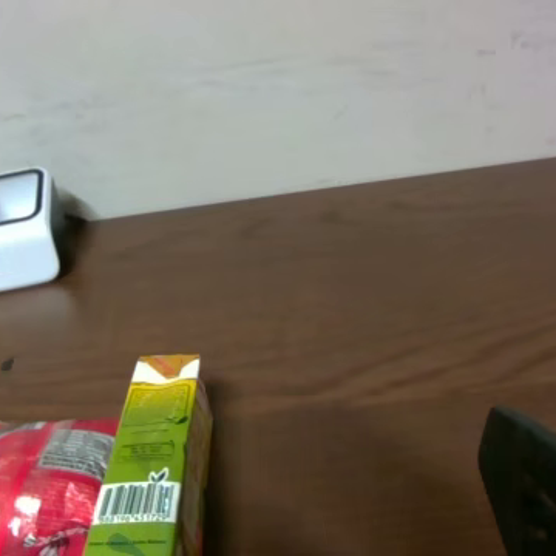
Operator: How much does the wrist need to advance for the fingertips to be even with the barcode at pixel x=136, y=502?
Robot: 83 millimeters
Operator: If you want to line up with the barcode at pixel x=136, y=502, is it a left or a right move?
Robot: left
